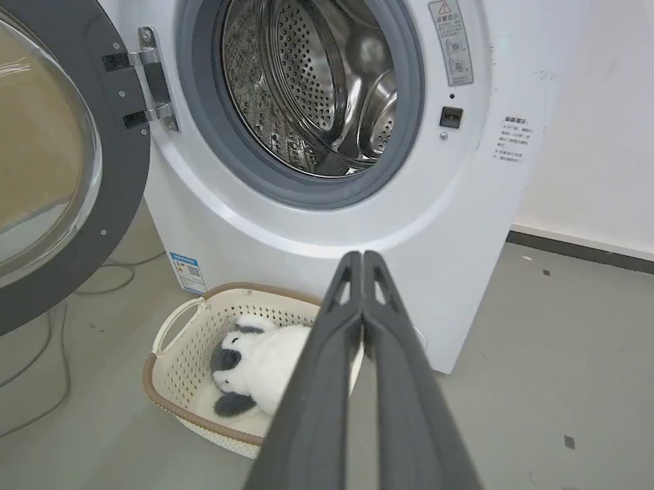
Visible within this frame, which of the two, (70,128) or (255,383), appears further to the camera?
(255,383)

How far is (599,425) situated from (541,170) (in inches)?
22.10

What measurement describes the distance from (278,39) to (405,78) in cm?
52.9

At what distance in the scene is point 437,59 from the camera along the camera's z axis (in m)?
0.34

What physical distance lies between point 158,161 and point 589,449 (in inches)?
34.21

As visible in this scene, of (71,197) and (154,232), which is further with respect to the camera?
(154,232)

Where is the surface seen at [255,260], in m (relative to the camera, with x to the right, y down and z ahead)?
(-0.127, 0.028, 0.618)

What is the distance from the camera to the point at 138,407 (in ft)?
2.01

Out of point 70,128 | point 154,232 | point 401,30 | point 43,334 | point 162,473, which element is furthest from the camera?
point 154,232

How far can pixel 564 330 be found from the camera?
709 millimetres

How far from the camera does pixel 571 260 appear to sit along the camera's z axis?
2.937 ft

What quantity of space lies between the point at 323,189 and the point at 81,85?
318 mm

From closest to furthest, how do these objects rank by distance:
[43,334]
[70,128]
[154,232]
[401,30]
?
[401,30] → [70,128] → [43,334] → [154,232]

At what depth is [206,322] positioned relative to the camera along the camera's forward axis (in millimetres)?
607

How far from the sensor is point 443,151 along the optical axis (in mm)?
389

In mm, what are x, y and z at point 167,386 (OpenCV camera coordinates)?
(-240, 215, 526)

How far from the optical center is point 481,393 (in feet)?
1.99

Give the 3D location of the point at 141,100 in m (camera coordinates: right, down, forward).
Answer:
(-0.255, -0.199, 0.477)

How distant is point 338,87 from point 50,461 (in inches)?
34.42

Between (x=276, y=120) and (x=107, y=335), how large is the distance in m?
0.60

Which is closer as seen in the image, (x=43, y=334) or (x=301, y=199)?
(x=301, y=199)

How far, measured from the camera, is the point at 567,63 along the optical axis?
0.912ft

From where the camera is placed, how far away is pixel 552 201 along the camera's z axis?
81.6cm
